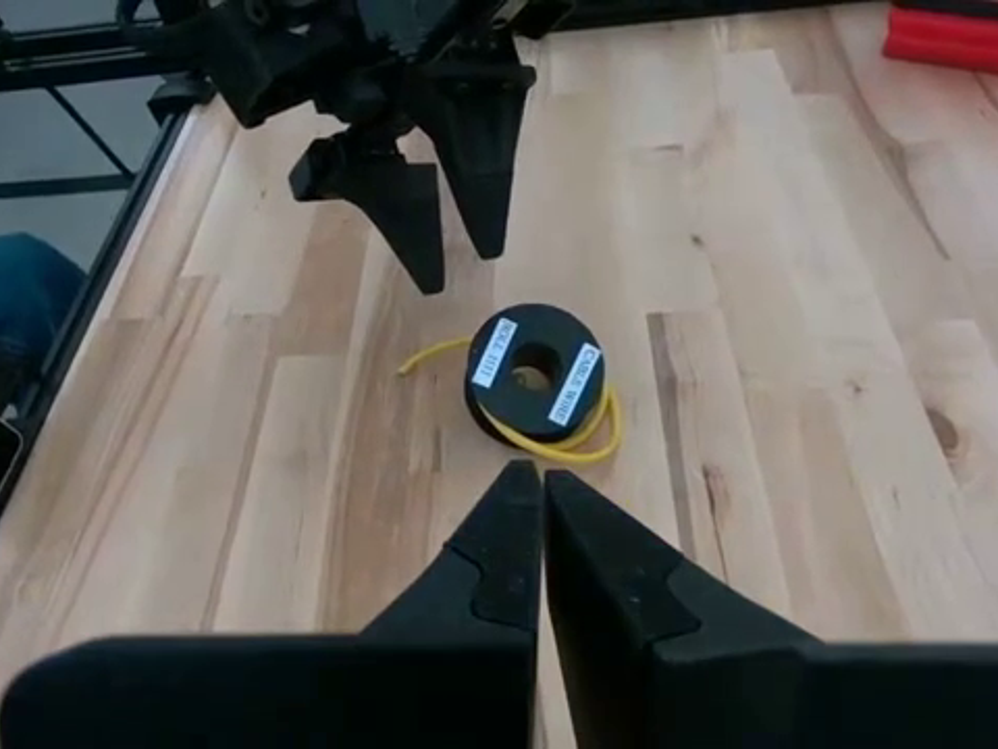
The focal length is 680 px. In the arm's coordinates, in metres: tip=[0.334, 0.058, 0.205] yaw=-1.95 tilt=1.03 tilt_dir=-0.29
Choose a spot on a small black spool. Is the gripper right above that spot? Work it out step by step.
Small black spool: pixel (533, 354)
Going straight down, the gripper lands at: (581, 742)
Error right in the picture ≈ -0.009 m
Error up in the picture ≈ 0.169 m
Picture right, in the arm's axes = (cos(yaw), sin(yaw)) = (cos(-1.95), sin(-1.95)) = (-0.370, -0.929)
Picture up, in the arm's axes = (-sin(yaw), cos(yaw)) = (0.929, -0.370)
Move = error right × picture right + error up × picture up = -0.009 × (-0.370, -0.929) + 0.169 × (0.929, -0.370) = (0.160, -0.054) m
New position = tip + move = (0.334, 0.058) + (0.160, -0.054) = (0.494, 0.004) m
Distance to move = √(0.160² + (-0.054)²) = 0.169 m
Lined up (within 0.02 m)? 0.169 ≥ 0.02, so no
